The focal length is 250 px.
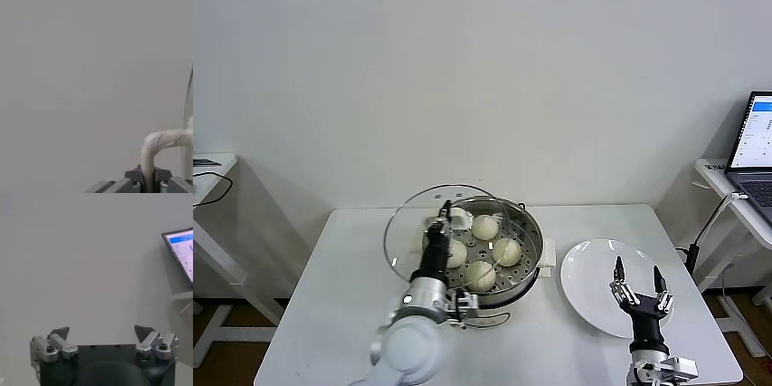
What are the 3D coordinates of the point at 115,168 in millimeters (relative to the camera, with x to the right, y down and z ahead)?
(40, 152, 529)

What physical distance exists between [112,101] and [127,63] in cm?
8.5

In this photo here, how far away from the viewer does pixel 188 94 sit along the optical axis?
0.51 m

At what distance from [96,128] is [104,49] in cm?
16.5

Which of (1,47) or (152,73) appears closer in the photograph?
(152,73)

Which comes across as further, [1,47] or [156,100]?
[1,47]

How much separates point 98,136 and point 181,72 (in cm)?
22.2

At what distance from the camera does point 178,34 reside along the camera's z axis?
52.1cm

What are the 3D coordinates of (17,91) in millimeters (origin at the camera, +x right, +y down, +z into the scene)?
(-165, -9, 565)

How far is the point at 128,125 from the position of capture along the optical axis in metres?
0.53

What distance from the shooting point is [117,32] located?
1.768ft

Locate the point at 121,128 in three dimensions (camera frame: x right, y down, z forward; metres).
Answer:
(0.055, 0.068, 0.530)

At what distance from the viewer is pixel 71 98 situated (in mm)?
548

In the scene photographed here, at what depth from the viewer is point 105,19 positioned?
0.54 m

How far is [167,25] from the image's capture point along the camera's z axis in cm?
52.5

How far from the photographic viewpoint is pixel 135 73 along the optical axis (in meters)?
0.53

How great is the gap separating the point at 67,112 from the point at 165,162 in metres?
0.23

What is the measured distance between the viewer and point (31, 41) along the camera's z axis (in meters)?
0.56

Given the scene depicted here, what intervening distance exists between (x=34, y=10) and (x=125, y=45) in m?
0.20

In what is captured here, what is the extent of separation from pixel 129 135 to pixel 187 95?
148mm
